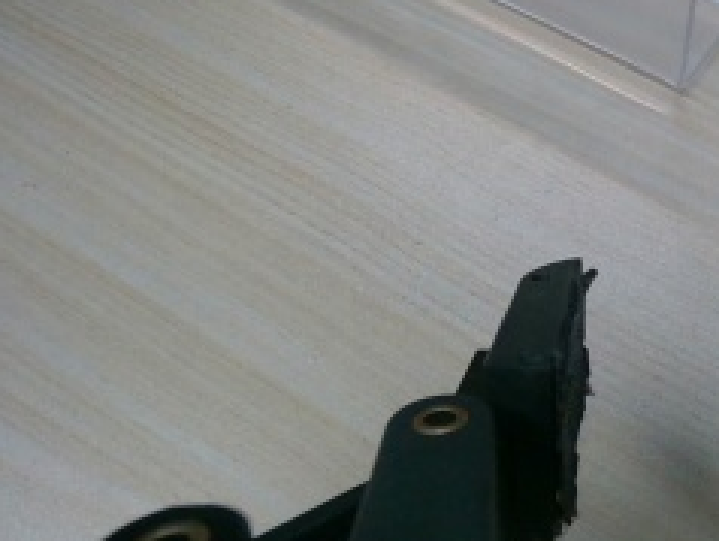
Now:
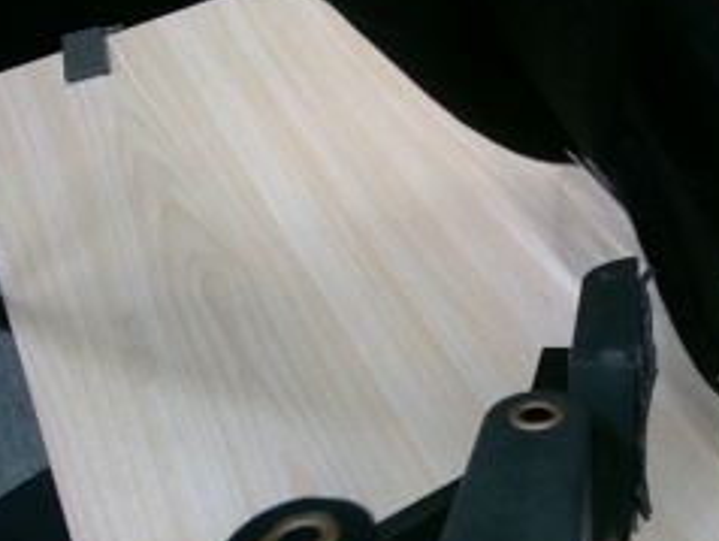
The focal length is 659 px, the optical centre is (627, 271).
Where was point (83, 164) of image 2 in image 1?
out of view
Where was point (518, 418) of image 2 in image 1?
on the gripper
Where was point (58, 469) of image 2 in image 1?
out of view
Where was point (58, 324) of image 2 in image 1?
out of view
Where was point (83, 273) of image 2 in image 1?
out of view
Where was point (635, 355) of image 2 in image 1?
on the gripper
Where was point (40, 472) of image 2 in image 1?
out of view
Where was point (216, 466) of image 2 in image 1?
out of view
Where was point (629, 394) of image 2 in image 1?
on the gripper
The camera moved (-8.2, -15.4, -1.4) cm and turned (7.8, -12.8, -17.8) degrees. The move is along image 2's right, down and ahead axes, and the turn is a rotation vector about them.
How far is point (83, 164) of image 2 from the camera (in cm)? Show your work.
In image 1: out of view, so can't triangulate
Depth: about 31.5 cm
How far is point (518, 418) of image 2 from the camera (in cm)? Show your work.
In image 1: it moves with the camera, so can't triangulate
Depth: about 7.0 cm
